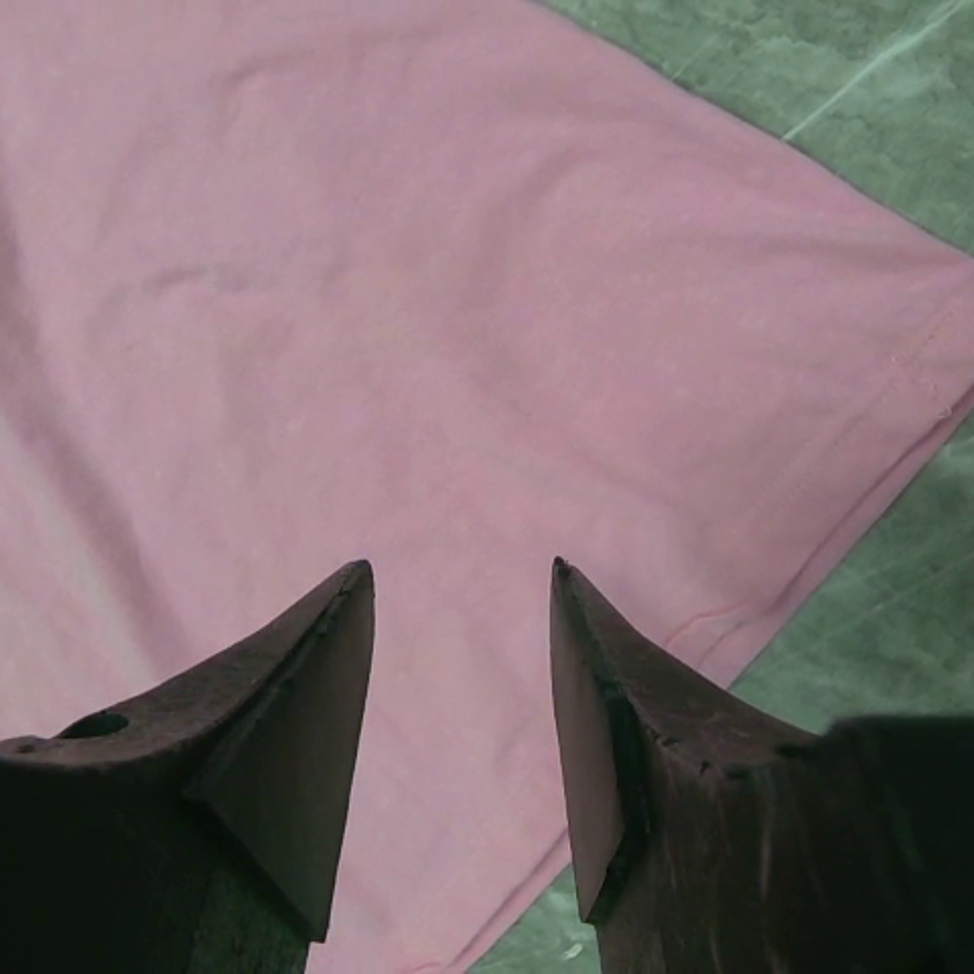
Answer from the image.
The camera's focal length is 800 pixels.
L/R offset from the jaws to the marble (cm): 12.7 to the right
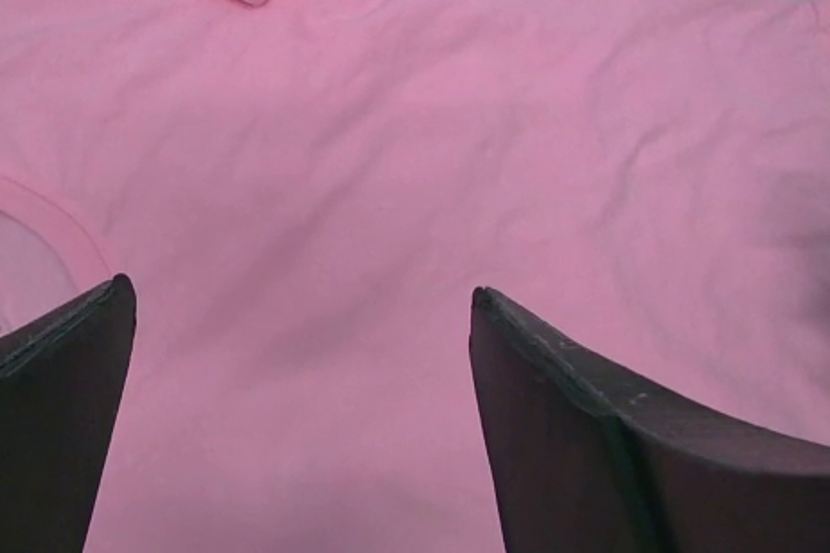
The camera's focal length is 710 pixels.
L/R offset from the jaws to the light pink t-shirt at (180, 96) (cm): 7.7 to the left
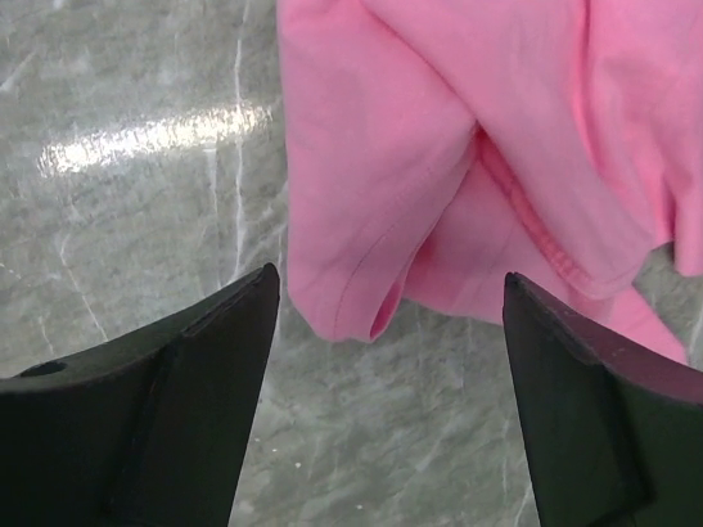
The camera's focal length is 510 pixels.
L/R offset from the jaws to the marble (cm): 12.1 to the left
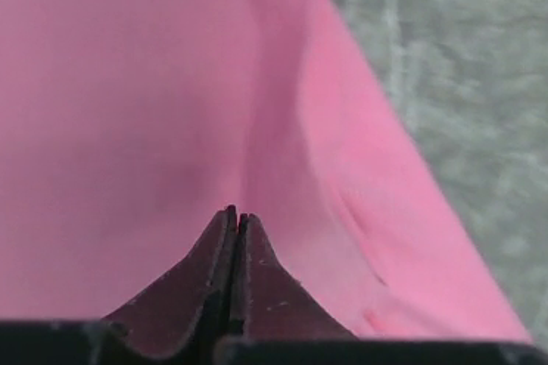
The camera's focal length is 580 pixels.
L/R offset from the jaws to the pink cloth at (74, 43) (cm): 4.8 to the left
